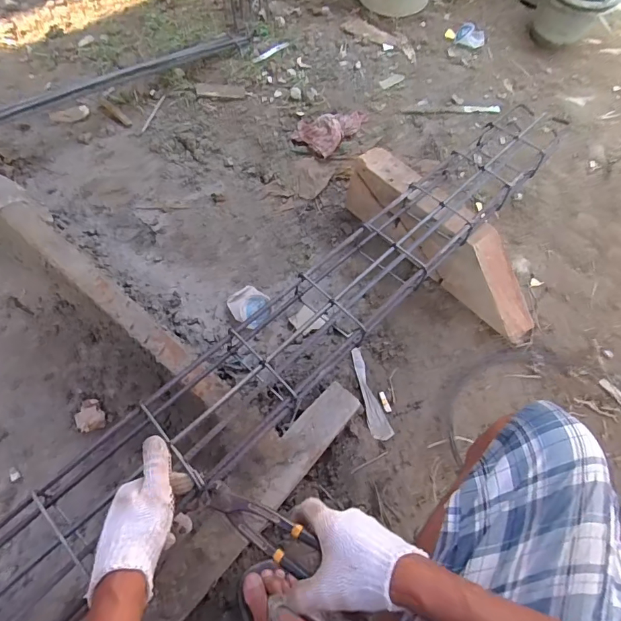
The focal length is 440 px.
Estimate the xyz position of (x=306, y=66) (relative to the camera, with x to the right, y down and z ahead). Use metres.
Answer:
(-0.012, -0.711, 1.286)

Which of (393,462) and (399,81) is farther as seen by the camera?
(399,81)

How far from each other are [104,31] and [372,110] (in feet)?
2.686

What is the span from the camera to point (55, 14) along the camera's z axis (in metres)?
1.328

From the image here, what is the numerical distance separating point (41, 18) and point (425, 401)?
5.015ft

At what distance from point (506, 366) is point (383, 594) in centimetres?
62.2

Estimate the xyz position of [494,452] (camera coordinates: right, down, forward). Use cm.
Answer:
(20.2, 15.7, 48.3)

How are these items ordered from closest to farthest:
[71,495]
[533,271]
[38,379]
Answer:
[71,495] → [38,379] → [533,271]

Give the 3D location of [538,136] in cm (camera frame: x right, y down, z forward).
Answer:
(55.8, -42.5, 108.0)

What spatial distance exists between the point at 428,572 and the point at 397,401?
44.2cm

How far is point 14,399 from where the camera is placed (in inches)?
35.13

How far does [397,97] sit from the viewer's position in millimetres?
1258

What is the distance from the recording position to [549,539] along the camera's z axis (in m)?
0.420

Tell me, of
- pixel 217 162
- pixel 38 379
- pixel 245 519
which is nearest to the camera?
pixel 245 519

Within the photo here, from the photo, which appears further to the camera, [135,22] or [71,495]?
[135,22]

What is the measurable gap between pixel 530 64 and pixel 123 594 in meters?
1.612

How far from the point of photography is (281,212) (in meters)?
1.031

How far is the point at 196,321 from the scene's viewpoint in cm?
87.8

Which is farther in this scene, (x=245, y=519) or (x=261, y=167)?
(x=261, y=167)

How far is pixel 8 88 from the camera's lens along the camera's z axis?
3.833ft

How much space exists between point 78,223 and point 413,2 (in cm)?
121.2

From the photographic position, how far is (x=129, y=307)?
0.753m

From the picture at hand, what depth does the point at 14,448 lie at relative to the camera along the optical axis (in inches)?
32.88
